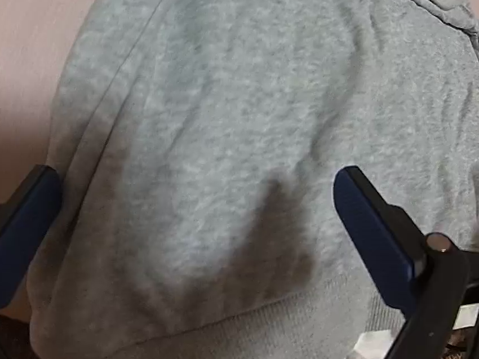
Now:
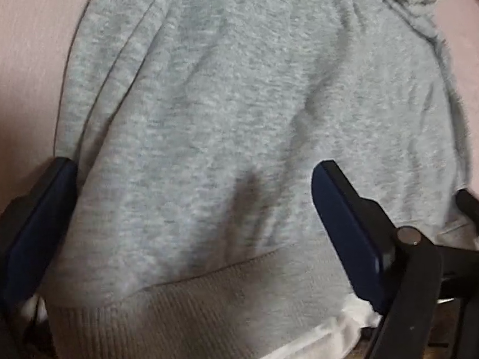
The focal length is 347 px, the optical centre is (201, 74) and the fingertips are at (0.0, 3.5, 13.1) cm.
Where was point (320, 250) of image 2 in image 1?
[326, 299]
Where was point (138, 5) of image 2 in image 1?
[104, 73]
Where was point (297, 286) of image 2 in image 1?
[298, 336]
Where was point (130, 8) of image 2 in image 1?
[96, 76]
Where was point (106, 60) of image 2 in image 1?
[73, 136]
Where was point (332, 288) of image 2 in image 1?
[338, 336]
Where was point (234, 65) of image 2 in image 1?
[223, 123]
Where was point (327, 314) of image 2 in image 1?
out of view
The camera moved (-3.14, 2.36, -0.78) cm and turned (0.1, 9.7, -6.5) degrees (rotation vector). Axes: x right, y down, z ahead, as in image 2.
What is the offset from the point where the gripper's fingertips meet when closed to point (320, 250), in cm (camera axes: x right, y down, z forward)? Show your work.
Match in image 1: (326, 299)
Lens distortion: noticeable, but triangulation still works here
Without the rotation = (326, 299) rotated by (-0.1, -9.7, 6.5) degrees = (238, 300)
Parallax in x = 238 - 320 = -82 px
Pixels from centre = 238 - 201 = 37 px
Depth = (focal length * move right - pixels from centre * move ahead) / parallax = (347 * (-3.14) - 37 * (-0.78)) / (-82) = (-1089.58 - (-28.86)) / (-82) = -1060.72 / (-82) = 12.9 cm
Right of the camera ≈ 5.2 cm
Down from the camera ≈ 7.6 cm
Offset = (right, down, depth) - fingertips = (5.2, 7.6, 12.9) - (0.0, 3.5, 13.1) = (5.2, 4.1, -0.2) cm
Between the fingers? no
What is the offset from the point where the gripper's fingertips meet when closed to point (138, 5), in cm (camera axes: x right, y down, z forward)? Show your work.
Match in image 1: (104, 73)
Lens distortion: small
Without the rotation = (104, 73) rotated by (-0.1, -9.7, 6.5) degrees = (38, 58)
Parallax in x = 38 - 138 = -100 px
Pixels from centre = 38 - 201 = -163 px
Depth = (focal length * move right - pixels from centre * move ahead) / parallax = (347 * (-3.14) - (-163) * (-0.78)) / (-100) = (-1089.58 - 127.14) / (-100) = -1216.72 / (-100) = 12.2 cm
Right of the camera = (x - centre x) * depth / focal length = (138 - 201) * 12.2 / 347 = -2.2 cm
Down from the camera = (y - centre y) * depth / focal length = (5 - 74) * 12.2 / 347 = -2.4 cm
Offset = (right, down, depth) - fingertips = (-2.2, -2.4, 12.2) - (0.0, 3.5, 13.1) = (-2.2, -5.9, -0.9) cm
Between the fingers? no
